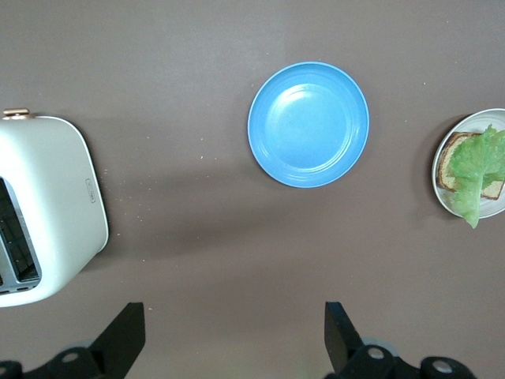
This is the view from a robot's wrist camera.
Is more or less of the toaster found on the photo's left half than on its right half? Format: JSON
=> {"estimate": "more"}
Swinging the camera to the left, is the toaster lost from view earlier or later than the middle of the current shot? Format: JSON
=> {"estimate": "later"}
